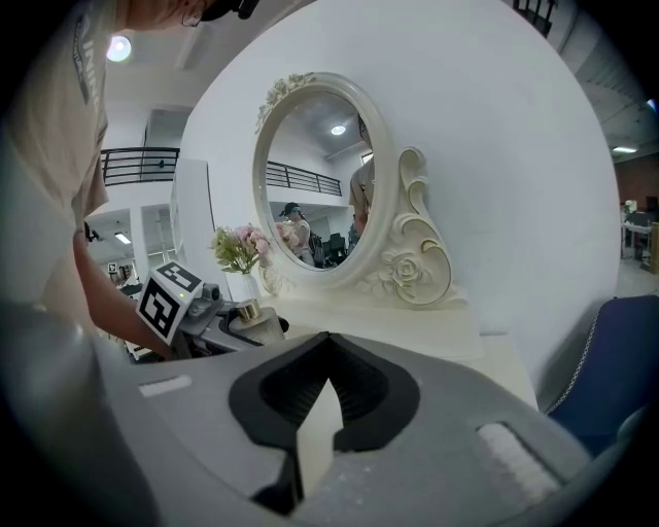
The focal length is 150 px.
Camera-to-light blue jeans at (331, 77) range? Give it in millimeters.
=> I don't see the light blue jeans anywhere in the frame.
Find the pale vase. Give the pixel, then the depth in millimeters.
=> (248, 287), 514 millimetres
